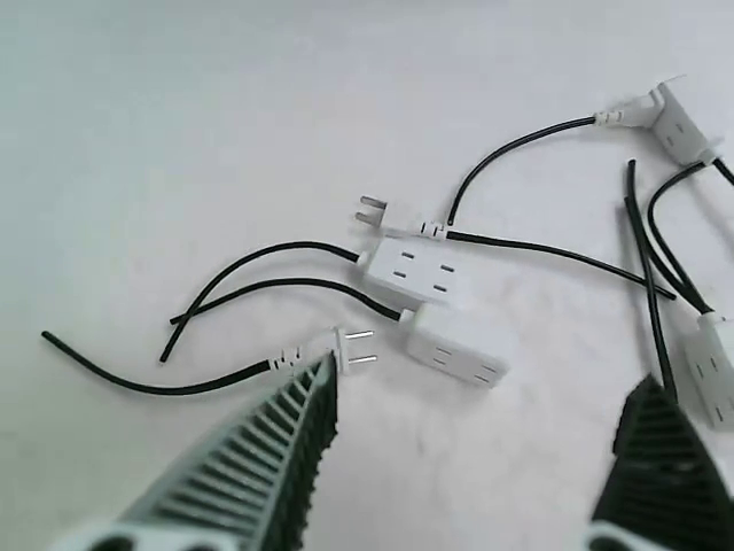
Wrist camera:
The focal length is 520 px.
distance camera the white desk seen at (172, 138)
about 0.296 metres
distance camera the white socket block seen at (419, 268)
about 0.249 metres
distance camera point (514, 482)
about 0.227 metres
